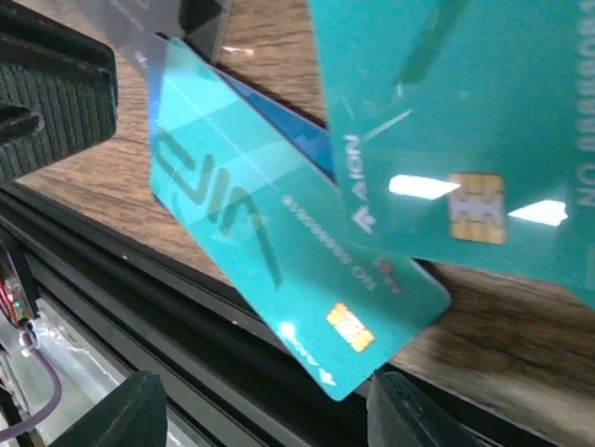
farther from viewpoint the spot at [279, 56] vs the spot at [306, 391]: spot at [306, 391]
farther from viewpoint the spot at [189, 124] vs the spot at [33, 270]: spot at [33, 270]
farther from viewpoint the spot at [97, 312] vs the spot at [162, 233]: spot at [97, 312]
